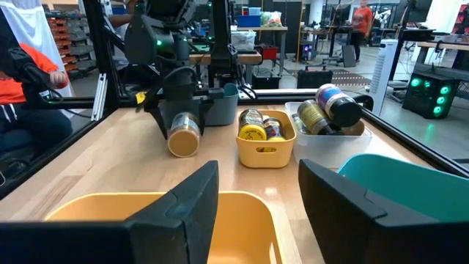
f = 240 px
**In the wrist-mounted camera's frame, is an up or a down shift needed to point at the large yellow tray at <245, 240>?**
Down

**how far till the fingertips are even with the large yellow tray at <245, 240>
Round it. Say it as you would aloud.**
Eleven centimetres

